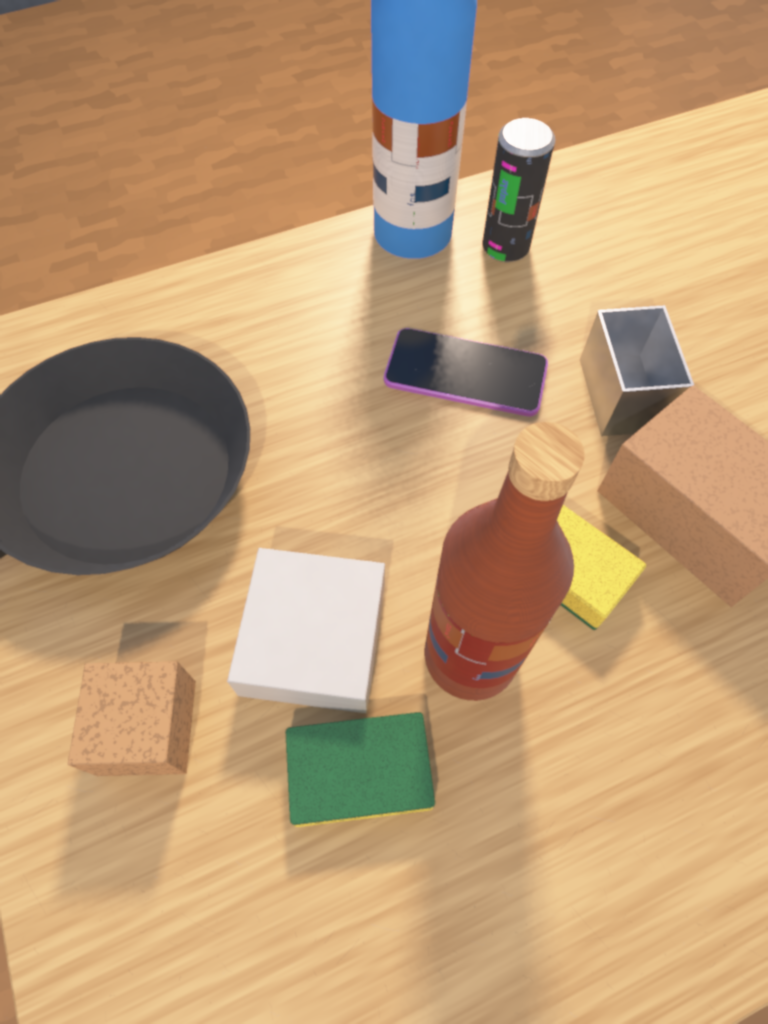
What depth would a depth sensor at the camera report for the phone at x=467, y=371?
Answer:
69.4 cm, roughly.
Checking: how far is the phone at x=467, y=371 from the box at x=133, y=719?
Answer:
Somewhere around 42.8 cm.
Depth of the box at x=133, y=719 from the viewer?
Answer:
I'd say 49.1 cm.
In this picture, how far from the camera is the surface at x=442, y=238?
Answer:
That's 76.7 cm.
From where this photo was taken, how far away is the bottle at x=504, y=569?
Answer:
I'd estimate 36.7 cm.
